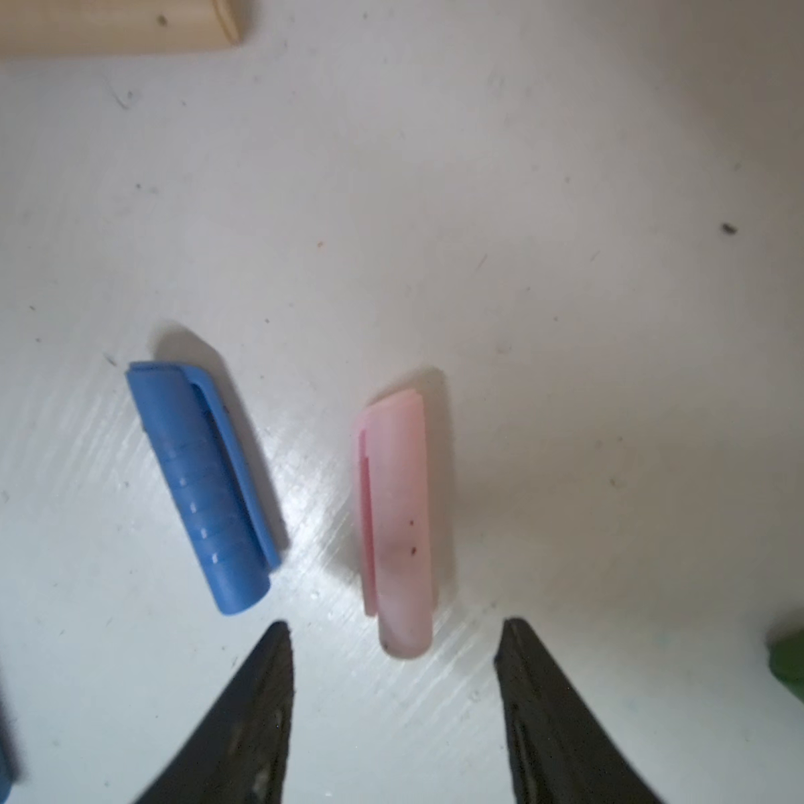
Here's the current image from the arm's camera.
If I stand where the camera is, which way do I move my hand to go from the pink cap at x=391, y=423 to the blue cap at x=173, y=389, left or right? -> Left.
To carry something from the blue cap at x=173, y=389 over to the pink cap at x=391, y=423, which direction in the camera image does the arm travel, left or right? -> Right.
